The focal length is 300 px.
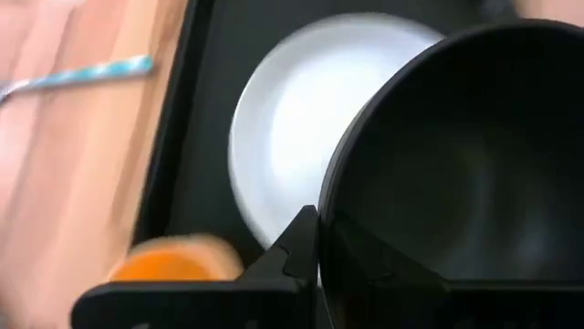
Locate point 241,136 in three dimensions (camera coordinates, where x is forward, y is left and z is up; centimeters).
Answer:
(29.2, 5.2, 3.0)

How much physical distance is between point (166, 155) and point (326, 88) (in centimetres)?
17.8

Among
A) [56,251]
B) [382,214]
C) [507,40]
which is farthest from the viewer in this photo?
[56,251]

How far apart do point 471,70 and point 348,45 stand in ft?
0.715

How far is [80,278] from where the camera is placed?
282 millimetres

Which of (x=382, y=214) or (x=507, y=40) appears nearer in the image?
(x=507, y=40)

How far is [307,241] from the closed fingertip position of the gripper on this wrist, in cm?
3.5

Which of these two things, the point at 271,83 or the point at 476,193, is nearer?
the point at 476,193

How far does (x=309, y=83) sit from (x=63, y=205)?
281mm

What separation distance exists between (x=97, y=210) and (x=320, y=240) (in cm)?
29.1

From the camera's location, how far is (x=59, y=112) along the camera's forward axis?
0.312m

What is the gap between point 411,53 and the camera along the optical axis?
31.6cm

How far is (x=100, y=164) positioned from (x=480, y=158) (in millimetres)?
333

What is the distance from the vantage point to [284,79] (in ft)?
1.019

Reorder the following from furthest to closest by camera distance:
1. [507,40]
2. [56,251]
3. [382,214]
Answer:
[56,251] → [382,214] → [507,40]

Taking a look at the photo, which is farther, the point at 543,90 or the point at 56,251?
the point at 56,251

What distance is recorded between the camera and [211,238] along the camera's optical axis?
289 mm

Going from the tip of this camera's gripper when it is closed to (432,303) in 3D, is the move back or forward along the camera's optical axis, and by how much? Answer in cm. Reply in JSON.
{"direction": "back", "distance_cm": 7.2}

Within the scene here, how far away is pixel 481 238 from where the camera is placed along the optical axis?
148 mm

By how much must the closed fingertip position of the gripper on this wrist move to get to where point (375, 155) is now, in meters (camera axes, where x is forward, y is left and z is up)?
(0.020, -0.025, 0.024)

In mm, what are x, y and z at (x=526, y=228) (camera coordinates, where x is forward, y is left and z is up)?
(144, -115, -30)

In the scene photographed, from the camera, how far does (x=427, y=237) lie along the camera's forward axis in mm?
145

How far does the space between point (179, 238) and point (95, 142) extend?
0.137 meters

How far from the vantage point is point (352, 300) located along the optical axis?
0.070m

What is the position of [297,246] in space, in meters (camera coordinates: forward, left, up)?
(0.073, -0.001, -0.019)

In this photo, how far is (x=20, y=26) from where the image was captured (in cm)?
32.9

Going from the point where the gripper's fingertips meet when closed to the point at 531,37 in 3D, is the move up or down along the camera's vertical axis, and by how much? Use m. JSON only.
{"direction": "up", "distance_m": 0.066}
